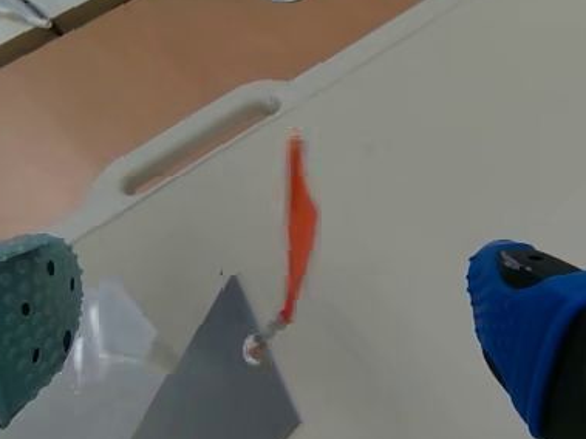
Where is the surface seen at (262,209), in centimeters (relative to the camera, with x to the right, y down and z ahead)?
(-1.6, -0.5, 32.2)

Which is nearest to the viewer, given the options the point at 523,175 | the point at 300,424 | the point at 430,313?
the point at 300,424

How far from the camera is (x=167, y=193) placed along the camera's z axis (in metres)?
0.34

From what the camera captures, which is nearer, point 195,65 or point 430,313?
point 430,313

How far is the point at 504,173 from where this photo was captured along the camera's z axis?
31.6 cm

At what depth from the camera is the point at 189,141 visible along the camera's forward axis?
36.2 cm

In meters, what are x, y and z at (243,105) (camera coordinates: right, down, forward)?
(-0.029, -0.068, 0.373)

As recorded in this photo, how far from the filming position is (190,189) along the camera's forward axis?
33.4 cm

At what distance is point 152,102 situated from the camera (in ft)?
2.27

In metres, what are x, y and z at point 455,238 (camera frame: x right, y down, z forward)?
(0.081, 0.010, 0.298)

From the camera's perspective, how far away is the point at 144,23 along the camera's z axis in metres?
0.77

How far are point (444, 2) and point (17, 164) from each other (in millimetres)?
481

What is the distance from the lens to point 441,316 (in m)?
0.28

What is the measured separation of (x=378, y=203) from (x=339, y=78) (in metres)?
0.09

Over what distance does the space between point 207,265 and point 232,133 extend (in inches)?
3.84

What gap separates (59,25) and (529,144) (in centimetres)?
65.6

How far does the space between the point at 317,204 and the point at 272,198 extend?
2.4 cm

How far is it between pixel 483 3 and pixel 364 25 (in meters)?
0.34

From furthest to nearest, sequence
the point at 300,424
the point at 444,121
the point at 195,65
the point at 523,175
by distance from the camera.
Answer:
the point at 195,65 → the point at 444,121 → the point at 523,175 → the point at 300,424

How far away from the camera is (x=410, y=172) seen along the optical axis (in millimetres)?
324

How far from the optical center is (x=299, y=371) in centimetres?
27.0

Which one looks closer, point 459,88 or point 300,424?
point 300,424

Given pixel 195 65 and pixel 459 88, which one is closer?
pixel 459 88
